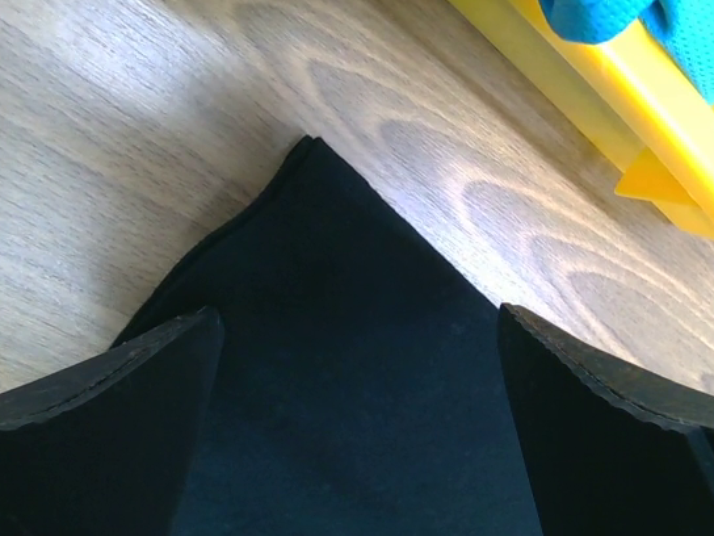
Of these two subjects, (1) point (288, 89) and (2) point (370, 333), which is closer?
(1) point (288, 89)

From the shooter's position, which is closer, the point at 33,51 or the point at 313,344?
the point at 33,51

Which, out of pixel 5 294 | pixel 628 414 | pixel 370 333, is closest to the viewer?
pixel 628 414

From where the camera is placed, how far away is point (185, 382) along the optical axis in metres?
0.128

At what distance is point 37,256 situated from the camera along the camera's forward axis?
140 millimetres

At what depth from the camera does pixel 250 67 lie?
0.141 m

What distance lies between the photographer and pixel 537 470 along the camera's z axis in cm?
11.7

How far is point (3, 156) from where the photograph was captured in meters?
0.132

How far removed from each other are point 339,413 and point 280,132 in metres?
0.094

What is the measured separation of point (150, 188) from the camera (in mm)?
143

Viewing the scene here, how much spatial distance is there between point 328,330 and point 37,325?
0.270 feet

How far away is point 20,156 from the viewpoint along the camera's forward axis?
13.3cm

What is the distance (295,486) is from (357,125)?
12.2cm

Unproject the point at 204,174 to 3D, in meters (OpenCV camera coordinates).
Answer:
(-0.043, -0.026, 0.145)

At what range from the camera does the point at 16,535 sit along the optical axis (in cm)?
7.2

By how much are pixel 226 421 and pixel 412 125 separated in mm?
110

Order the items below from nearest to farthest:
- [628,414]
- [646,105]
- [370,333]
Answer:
[628,414] → [646,105] → [370,333]

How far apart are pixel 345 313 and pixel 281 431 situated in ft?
0.147

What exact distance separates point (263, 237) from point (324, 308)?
0.098 ft

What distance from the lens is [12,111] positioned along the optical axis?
0.130 meters

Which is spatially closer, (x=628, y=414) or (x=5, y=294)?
(x=628, y=414)

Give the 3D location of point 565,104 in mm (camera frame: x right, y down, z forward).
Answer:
(66, -52, 159)

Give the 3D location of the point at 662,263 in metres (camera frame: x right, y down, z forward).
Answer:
(0.122, -0.002, 0.200)
